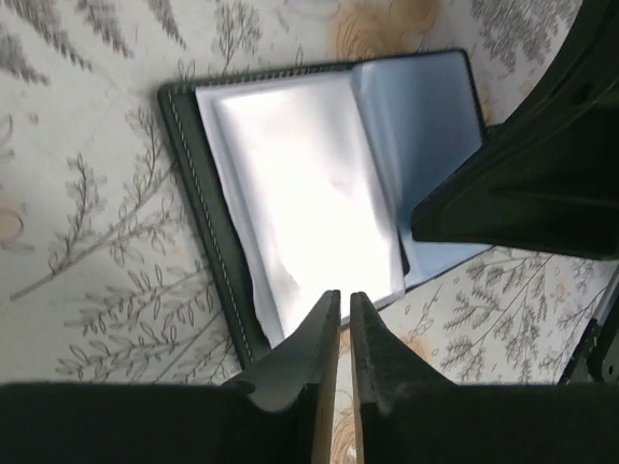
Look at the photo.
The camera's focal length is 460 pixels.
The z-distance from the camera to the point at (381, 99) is 7.6 inches.
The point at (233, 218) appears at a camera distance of 6.4 inches.
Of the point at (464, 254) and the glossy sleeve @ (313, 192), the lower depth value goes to the glossy sleeve @ (313, 192).
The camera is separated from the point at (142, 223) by 6.0 inches.
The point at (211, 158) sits 6.3 inches from the camera.
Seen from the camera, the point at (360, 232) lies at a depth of 7.4 inches.
